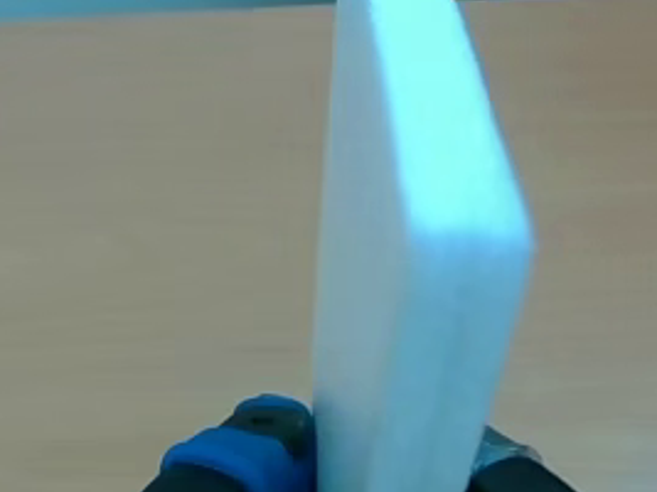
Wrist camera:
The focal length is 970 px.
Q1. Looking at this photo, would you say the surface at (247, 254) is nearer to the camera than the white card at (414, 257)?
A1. no

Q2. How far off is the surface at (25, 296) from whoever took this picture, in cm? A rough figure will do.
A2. 31

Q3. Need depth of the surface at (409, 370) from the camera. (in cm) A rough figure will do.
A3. 7

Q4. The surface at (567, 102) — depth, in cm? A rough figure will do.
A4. 40

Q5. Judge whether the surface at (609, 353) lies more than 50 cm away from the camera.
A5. no

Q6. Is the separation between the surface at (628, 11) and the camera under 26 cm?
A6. no

